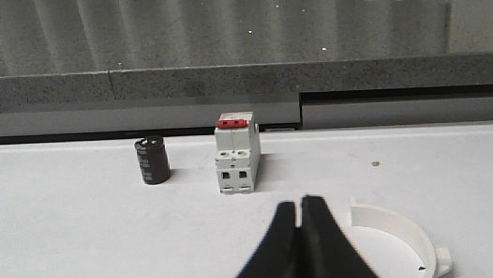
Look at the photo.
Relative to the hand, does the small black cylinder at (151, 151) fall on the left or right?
Left, I think.

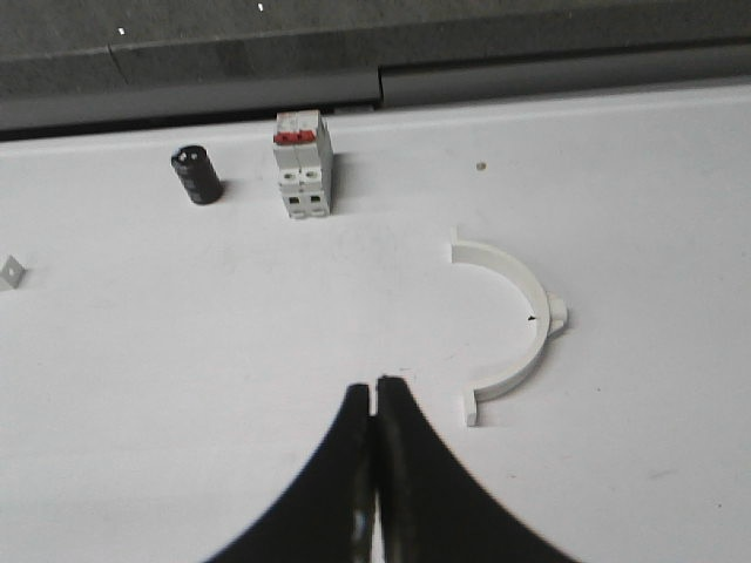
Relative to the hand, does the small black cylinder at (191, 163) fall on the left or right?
Left, I think.

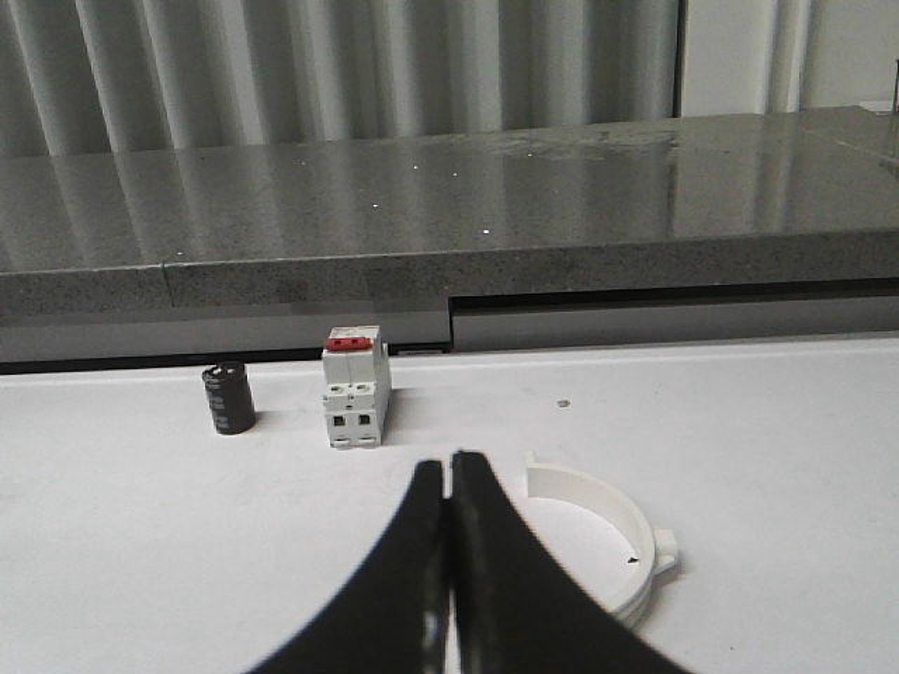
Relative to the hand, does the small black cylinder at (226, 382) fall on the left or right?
Left, I think.

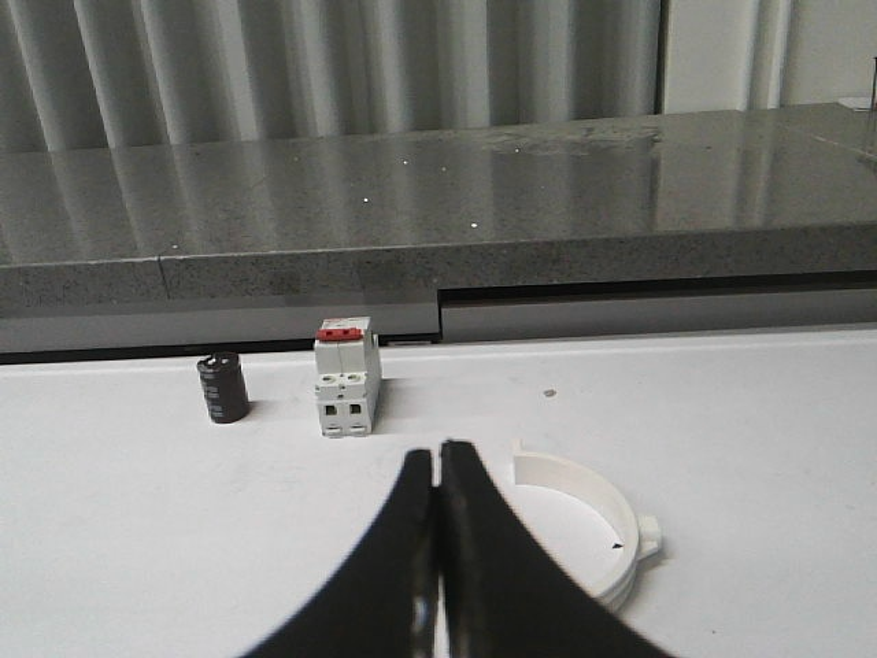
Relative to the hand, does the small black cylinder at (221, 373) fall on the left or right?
Left, I think.

